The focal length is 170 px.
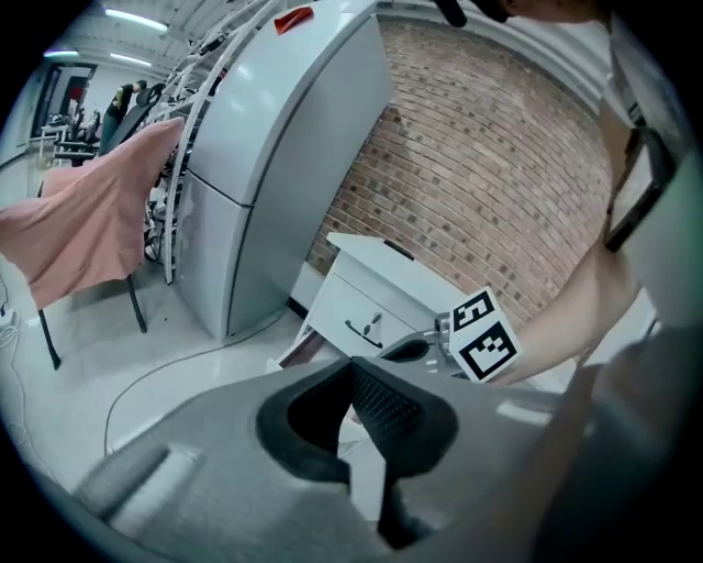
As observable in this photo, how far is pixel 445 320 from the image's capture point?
19.7cm

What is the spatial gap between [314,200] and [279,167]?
0.974 feet

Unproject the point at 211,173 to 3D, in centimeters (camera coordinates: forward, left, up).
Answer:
(41.9, 49.1, 37.2)

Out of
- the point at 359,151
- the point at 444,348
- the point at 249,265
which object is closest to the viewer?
the point at 444,348

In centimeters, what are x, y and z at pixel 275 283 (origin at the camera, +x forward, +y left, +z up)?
(85.6, 41.6, -2.2)

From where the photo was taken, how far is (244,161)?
368 mm

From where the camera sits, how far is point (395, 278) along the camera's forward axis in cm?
32.5

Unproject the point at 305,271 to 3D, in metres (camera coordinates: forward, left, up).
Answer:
(1.080, 0.304, 0.054)

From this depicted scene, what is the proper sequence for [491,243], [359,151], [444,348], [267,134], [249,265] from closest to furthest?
[444,348], [267,134], [249,265], [491,243], [359,151]

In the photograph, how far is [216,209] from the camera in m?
0.439

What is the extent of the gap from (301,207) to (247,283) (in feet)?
1.315

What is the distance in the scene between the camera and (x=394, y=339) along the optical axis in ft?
1.311

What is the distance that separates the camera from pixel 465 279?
79.3 cm

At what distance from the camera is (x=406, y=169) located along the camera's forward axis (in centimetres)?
76.8

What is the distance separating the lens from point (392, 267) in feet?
1.304

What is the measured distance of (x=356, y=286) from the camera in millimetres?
406

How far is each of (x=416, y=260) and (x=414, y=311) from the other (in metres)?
0.568

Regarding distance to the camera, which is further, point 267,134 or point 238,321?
point 238,321

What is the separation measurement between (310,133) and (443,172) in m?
0.669

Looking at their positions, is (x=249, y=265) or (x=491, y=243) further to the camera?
(x=491, y=243)

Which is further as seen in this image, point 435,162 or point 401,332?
point 435,162

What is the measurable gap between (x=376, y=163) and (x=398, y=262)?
0.667 meters

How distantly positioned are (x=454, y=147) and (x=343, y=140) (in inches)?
22.88
